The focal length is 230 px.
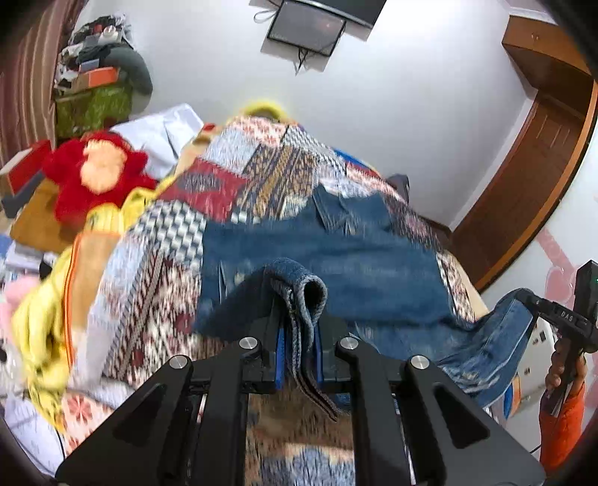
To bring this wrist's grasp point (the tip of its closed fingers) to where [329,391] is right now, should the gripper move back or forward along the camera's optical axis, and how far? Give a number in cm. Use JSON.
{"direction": "back", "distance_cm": 6.9}

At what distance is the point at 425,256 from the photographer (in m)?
0.485

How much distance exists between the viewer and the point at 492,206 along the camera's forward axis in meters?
1.626

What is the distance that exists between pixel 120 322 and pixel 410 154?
6.444 feet

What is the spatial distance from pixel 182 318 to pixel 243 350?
271 mm

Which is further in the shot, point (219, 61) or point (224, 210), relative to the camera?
point (219, 61)

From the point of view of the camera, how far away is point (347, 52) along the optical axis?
1076mm

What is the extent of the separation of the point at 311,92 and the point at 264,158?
100.8 centimetres

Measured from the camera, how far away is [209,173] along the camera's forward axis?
50.2 cm

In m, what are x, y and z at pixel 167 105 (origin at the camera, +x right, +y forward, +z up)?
(-0.923, 1.201, 0.946)

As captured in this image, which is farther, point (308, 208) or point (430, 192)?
point (430, 192)

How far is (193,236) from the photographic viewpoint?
36.2cm

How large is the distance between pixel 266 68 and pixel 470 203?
7.430 ft

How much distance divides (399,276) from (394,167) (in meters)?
1.571

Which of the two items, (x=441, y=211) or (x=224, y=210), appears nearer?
(x=224, y=210)

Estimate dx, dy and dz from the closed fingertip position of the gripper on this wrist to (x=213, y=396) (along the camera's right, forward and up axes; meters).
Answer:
(-0.023, -0.082, -0.008)

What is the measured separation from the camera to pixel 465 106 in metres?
1.269

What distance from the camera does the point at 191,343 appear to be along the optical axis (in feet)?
0.872

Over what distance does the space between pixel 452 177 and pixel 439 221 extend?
546 millimetres

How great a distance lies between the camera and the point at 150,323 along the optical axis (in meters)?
0.253

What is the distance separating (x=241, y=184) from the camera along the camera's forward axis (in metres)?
0.508

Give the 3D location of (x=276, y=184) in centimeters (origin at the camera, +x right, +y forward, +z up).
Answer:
(-5.3, 51.9, 12.9)

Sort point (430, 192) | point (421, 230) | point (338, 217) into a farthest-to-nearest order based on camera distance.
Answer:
point (430, 192)
point (421, 230)
point (338, 217)

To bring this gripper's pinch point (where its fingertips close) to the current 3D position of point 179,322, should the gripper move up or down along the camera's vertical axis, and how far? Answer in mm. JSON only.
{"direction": "down", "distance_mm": 80}

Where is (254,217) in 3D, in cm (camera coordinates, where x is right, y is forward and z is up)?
(-8.9, 44.8, 4.6)

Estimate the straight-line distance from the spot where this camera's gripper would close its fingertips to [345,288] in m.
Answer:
0.220

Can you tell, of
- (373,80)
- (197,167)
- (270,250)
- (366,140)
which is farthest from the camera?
(366,140)
